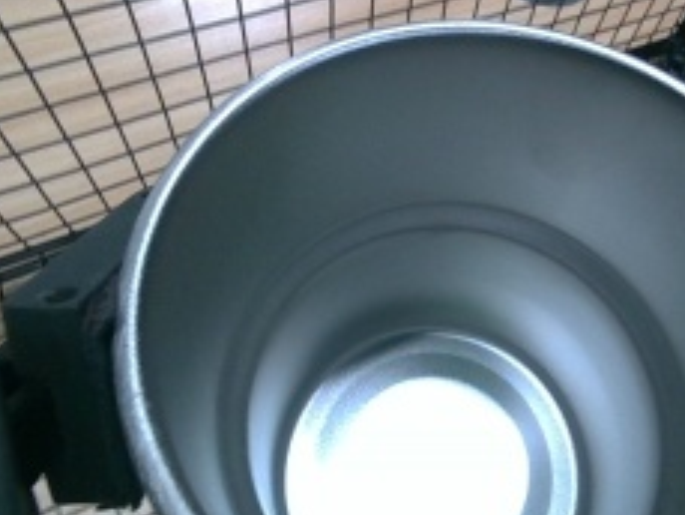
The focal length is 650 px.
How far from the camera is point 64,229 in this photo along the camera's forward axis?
0.222 meters

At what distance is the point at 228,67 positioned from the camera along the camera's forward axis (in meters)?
0.254

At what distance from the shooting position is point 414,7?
11.07 inches

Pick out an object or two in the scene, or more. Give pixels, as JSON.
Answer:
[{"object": "shiny metal cup", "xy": [486, 309]}]

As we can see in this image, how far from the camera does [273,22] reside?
271 millimetres

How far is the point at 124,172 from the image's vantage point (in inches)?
8.97

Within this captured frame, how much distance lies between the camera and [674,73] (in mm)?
263
